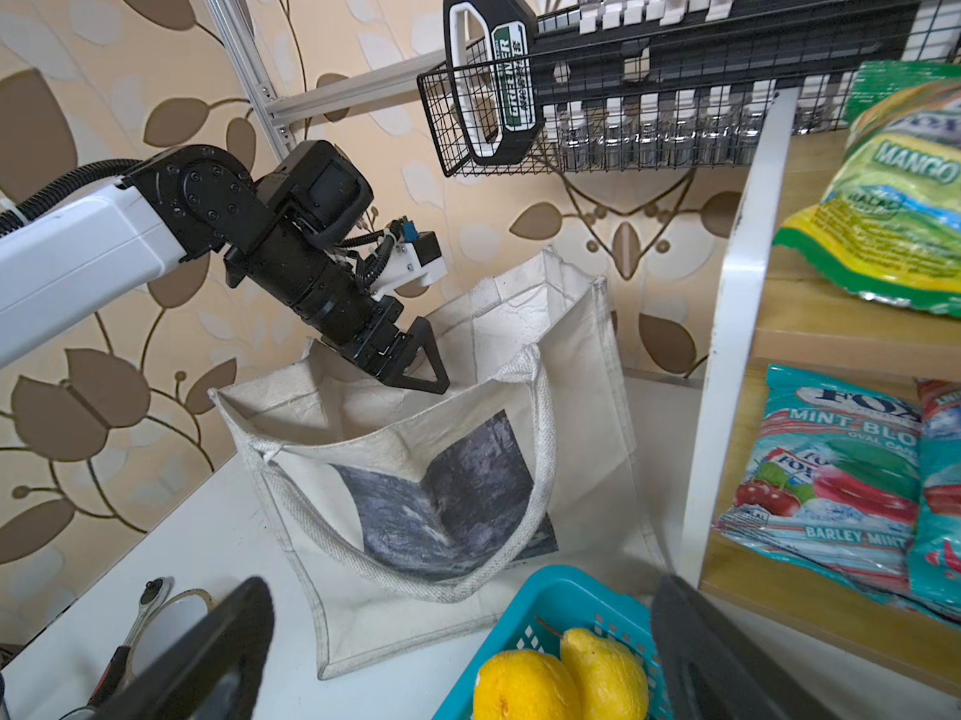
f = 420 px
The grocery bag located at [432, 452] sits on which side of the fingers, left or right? left
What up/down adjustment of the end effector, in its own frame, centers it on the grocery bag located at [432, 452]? down: 9.9 cm
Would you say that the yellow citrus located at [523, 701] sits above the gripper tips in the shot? no
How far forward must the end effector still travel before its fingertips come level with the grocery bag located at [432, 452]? 17.5 cm
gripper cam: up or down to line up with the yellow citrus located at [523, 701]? down
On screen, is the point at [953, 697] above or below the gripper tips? below
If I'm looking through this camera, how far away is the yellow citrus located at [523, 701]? 25.2 cm
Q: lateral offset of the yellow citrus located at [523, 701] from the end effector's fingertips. right: 3.8 cm
